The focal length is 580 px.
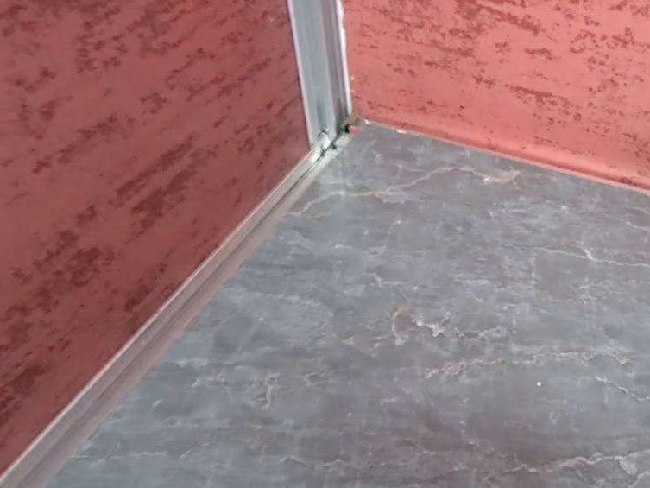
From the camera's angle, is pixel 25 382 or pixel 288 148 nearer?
pixel 25 382

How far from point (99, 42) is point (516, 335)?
0.313 metres

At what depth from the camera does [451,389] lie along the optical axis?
0.362 m

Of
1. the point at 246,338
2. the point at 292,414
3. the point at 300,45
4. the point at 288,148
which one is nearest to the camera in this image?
the point at 292,414

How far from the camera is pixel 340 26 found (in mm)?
570

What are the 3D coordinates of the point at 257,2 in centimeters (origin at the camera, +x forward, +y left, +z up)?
(51.0, 4.9, 18.7)

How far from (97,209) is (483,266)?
0.263 meters

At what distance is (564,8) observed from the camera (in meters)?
0.437

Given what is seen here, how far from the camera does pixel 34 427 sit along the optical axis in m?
0.441

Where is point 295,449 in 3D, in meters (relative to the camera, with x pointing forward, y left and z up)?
(0.353, 0.012, -0.109)

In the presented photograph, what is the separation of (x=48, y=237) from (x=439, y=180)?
0.281m

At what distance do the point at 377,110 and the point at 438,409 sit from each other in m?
0.340

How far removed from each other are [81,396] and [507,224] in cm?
32.5

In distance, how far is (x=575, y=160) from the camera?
51.3 centimetres

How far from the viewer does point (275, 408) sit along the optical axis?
0.374 meters

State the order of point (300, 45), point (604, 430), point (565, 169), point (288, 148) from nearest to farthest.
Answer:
1. point (604, 430)
2. point (565, 169)
3. point (300, 45)
4. point (288, 148)

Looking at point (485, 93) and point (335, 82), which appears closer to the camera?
point (485, 93)

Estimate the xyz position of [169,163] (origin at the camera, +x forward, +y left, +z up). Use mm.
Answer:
(478, 106, 56)

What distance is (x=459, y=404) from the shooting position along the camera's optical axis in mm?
353

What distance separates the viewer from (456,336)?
0.390 m

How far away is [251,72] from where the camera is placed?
0.529 m

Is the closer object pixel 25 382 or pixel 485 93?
pixel 25 382

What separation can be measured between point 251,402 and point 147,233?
0.161 meters
